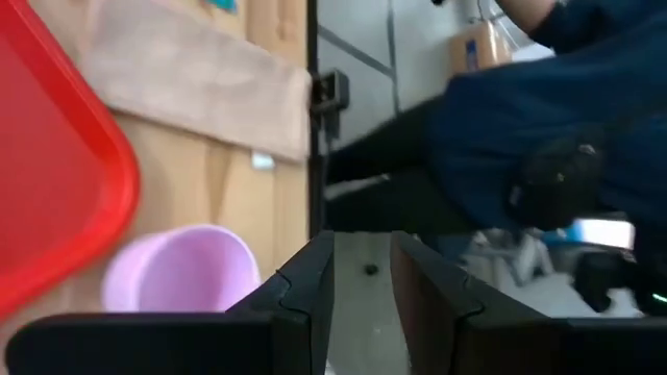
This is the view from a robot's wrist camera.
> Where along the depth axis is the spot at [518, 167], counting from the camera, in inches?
21.9 inches
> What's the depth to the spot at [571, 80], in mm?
510 millimeters
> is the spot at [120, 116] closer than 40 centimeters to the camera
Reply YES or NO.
YES
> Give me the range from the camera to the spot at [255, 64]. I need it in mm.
388 millimeters
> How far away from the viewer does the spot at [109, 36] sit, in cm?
27.8 centimeters
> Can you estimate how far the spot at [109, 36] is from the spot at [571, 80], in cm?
59.7 centimeters
